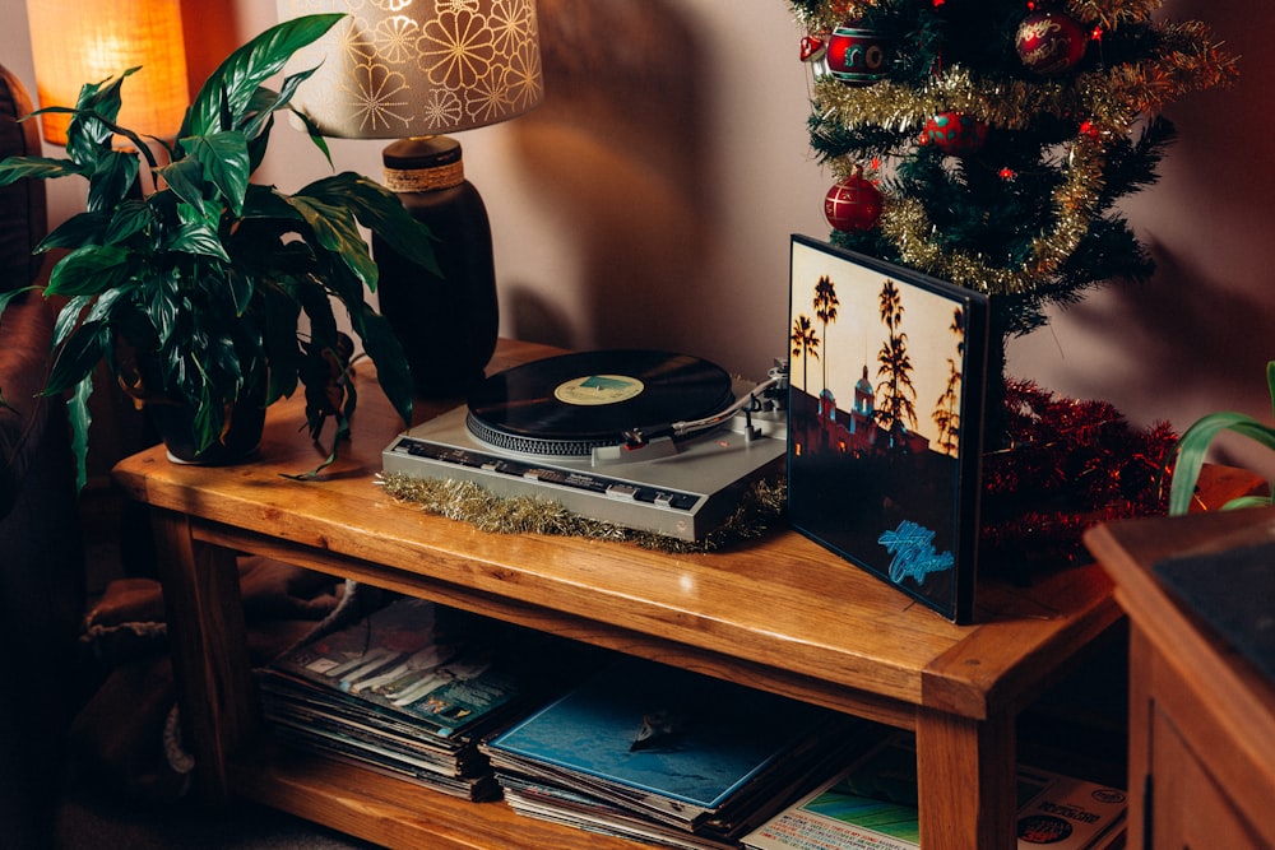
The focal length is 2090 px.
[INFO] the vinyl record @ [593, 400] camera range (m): 2.226
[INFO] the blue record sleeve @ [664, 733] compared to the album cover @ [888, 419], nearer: album cover
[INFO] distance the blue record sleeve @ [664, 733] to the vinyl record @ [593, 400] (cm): 35.9
